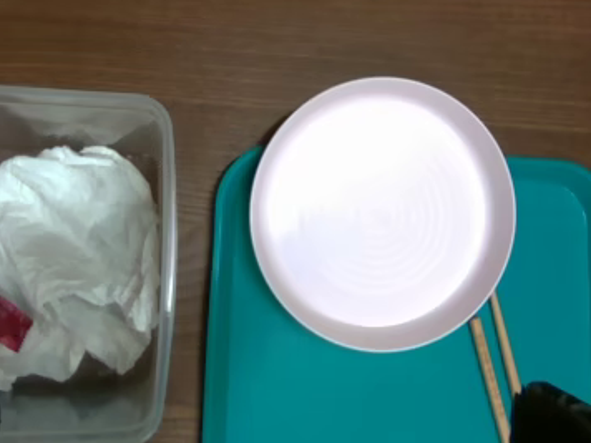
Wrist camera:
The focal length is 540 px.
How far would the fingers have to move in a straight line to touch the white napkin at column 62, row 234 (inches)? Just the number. 11.0
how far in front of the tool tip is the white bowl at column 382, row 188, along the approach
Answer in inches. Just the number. 11.3
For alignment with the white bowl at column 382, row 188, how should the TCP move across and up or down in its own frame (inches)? 3.6 right; 3.3 down
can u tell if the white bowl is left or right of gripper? right
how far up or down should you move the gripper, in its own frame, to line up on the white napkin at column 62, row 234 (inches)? 3.6 down
